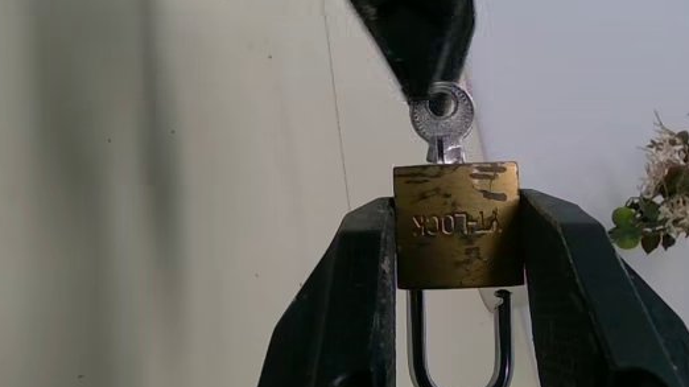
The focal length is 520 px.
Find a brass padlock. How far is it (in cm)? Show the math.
Pixel: (457, 209)
Edge pixels: (455, 165), (461, 287)
Span in pixels = √((461 - 455)² + (287 - 165)²) = 122 px
Physical span ≈ 2.3 cm
Distance = focal length · physical span / span in pixels = 520 · 2.3 / 122 = 9.8 cm
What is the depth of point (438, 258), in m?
0.097
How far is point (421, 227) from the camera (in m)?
0.098
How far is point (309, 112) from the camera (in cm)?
34.0
